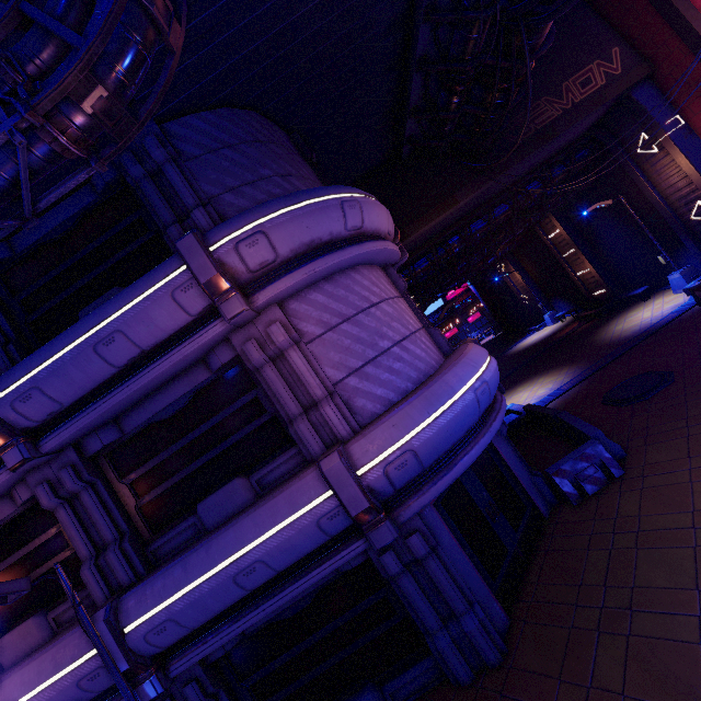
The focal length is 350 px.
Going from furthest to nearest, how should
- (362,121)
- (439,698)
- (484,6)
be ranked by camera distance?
1. (362,121)
2. (484,6)
3. (439,698)

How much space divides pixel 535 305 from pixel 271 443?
3249cm

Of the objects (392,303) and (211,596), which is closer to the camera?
(211,596)

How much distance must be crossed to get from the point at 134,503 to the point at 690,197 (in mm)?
23563

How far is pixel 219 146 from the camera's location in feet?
25.3

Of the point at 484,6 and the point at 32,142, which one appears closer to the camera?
the point at 32,142

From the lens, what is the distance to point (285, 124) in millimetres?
9992

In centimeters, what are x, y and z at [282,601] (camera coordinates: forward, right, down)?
(614, -120, 440)

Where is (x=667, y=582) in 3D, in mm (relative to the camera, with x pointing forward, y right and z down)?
(5688, 5145, 3759)

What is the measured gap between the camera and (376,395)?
7.09 m

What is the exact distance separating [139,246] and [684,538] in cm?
1197

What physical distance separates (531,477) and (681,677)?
4.71 metres

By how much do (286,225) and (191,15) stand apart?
414 cm

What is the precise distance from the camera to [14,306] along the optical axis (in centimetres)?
767

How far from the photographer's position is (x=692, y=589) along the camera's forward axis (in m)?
5.36

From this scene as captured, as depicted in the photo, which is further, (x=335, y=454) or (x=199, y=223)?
(x=199, y=223)

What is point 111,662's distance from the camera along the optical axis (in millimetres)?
5785

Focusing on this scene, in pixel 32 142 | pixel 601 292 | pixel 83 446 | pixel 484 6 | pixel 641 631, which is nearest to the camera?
pixel 32 142

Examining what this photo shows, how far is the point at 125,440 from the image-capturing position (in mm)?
7383

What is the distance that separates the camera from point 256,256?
20.9 feet

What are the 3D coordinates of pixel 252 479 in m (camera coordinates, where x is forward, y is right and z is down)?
(6.99, -1.95, 2.57)

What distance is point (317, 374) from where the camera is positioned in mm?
6941

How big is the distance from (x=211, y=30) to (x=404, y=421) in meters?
8.31
